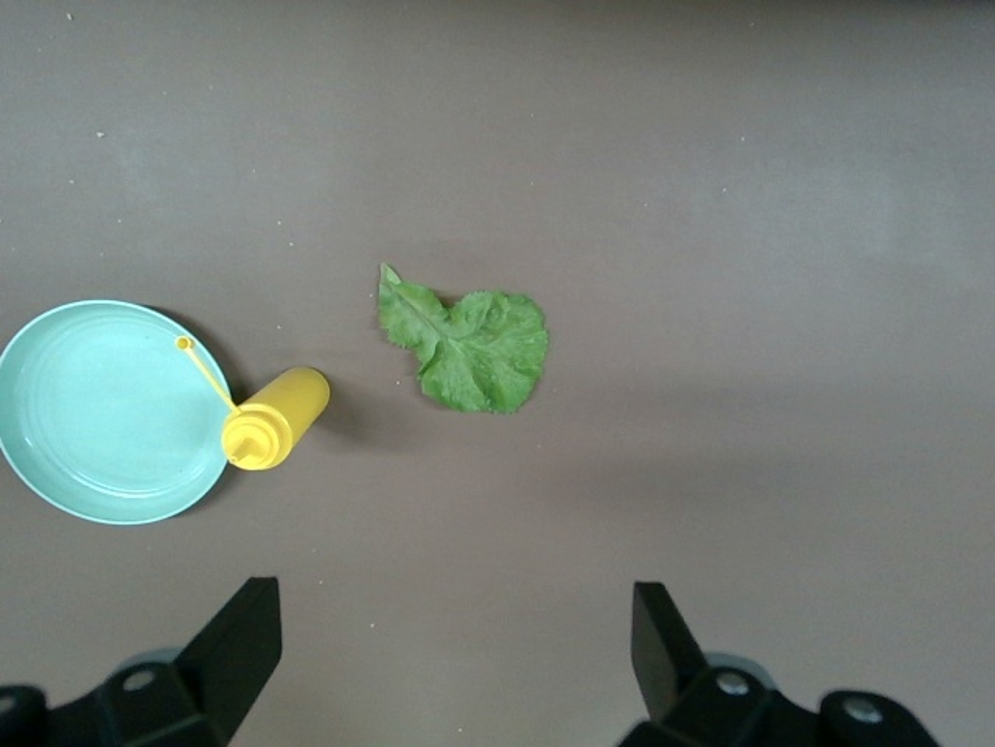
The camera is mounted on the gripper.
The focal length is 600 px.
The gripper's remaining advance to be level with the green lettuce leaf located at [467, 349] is 38.3 cm.
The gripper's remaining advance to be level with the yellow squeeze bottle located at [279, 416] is 24.6 cm.
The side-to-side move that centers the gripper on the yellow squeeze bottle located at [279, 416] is 13.7 cm left.
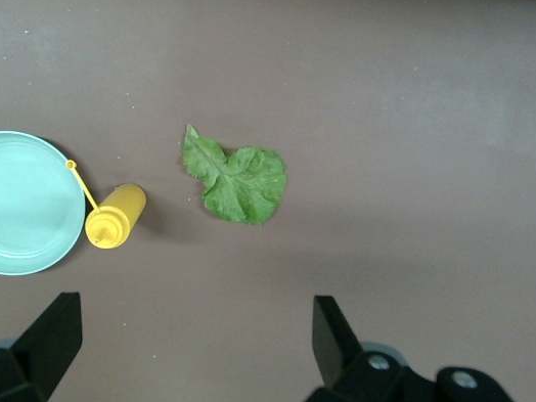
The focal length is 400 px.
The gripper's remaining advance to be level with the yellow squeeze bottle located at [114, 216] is 25.0 cm.
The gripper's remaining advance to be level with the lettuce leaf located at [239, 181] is 39.9 cm.
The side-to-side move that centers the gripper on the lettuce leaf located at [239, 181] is 3.3 cm right.
